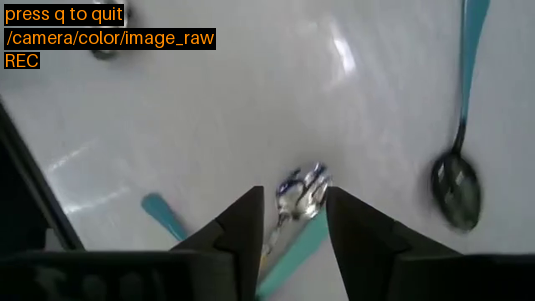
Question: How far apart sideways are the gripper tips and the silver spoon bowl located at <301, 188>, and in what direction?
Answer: 18 mm right

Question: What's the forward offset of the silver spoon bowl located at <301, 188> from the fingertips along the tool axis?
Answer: 123 mm

